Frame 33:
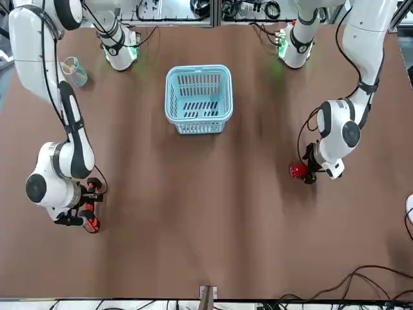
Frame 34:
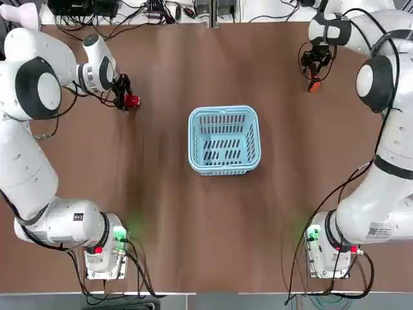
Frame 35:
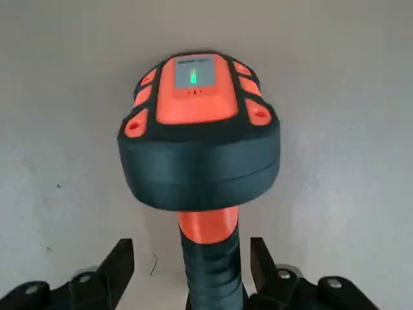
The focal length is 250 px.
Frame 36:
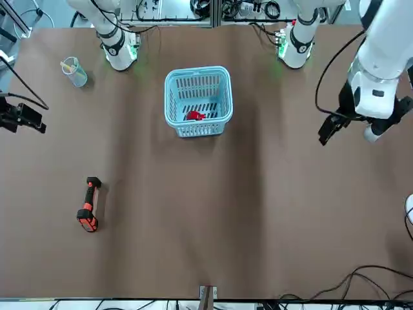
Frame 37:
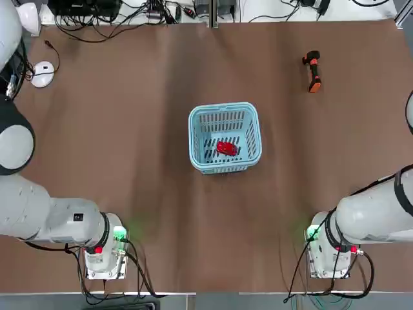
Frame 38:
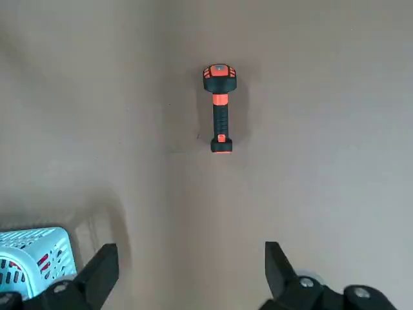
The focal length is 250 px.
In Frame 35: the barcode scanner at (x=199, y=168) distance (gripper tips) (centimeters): 8.1
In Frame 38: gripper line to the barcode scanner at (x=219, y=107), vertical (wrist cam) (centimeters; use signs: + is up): +11.4
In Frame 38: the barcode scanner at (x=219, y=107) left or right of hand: right
